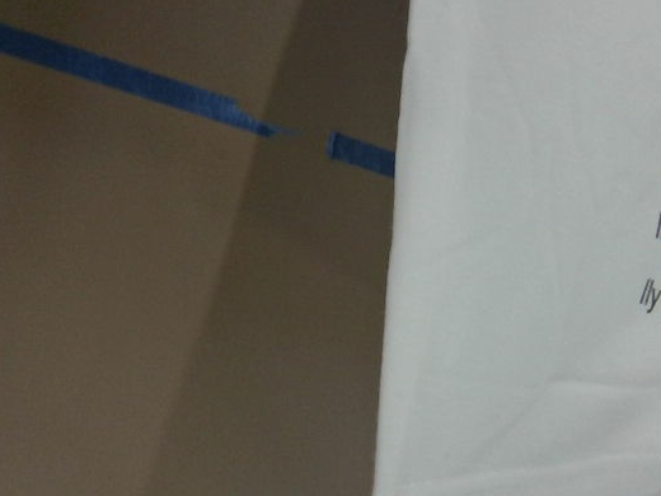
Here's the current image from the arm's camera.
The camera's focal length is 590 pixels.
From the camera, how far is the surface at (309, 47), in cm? Roughly 22.6 cm.
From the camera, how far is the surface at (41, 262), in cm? Roughly 23.5 cm.
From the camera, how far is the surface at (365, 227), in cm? Roughly 24.3 cm.
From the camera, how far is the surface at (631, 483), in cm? Roughly 24.5 cm.
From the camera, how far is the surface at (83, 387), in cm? Roughly 24.8 cm.
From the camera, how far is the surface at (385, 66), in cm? Roughly 23.0 cm.
